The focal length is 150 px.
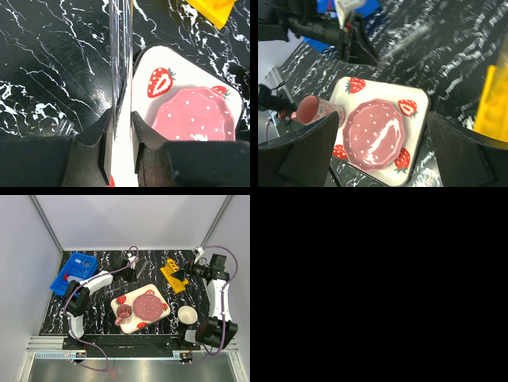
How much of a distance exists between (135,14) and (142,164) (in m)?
0.25

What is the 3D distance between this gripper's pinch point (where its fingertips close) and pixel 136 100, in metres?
0.11

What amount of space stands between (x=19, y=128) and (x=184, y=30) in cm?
32.0

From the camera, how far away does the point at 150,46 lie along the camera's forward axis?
0.814 ft

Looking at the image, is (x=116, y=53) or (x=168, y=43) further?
(x=168, y=43)

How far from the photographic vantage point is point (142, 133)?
9.0 cm

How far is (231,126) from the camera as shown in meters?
0.30

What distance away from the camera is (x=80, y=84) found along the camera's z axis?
0.763 ft

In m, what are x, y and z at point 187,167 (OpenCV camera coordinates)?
(0.013, 0.015, 0.032)

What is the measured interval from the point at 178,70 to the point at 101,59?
0.14m

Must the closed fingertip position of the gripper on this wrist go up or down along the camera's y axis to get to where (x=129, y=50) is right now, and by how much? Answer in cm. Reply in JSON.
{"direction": "up", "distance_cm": 5.6}

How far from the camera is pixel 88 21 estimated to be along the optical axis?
9.17 inches

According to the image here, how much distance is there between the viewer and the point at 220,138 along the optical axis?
12.14 inches

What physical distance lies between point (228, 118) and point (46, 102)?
1.089 feet

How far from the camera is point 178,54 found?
26.5cm

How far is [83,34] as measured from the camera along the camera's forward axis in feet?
0.76

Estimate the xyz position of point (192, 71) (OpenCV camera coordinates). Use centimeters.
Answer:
(12.4, -4.4, 28.4)

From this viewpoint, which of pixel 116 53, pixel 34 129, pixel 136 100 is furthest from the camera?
pixel 136 100

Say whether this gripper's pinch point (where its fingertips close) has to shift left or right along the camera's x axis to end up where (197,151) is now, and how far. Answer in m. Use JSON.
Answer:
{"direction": "right", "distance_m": 0.017}

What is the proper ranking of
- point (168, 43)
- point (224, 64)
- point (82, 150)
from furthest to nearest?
point (224, 64) → point (168, 43) → point (82, 150)

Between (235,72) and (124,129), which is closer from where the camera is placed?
(124,129)

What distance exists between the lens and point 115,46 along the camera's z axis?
12.6 cm

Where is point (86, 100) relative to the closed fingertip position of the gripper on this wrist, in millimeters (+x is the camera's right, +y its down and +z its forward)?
(-58, -11, 86)

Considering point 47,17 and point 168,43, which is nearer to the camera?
point 47,17

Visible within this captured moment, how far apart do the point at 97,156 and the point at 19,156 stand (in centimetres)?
2.4

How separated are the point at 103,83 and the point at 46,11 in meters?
0.13

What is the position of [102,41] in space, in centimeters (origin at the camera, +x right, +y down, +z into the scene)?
(-3.6, -8.6, 24.1)
